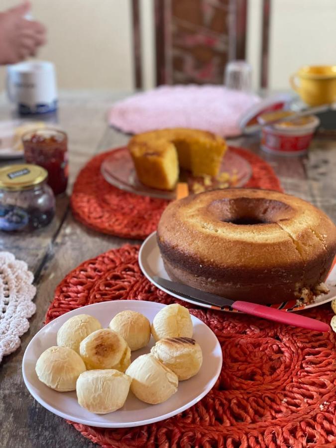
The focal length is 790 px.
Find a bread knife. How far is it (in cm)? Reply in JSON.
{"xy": [242, 306], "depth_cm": 101.3}
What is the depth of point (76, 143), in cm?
164.0
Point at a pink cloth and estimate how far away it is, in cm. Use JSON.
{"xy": [183, 110], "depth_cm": 178.4}
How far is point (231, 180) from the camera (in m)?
1.383
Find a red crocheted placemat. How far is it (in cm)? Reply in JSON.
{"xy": [133, 206], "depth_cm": 131.6}
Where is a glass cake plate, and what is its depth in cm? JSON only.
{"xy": [132, 183], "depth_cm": 138.1}
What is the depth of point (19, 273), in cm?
112.8
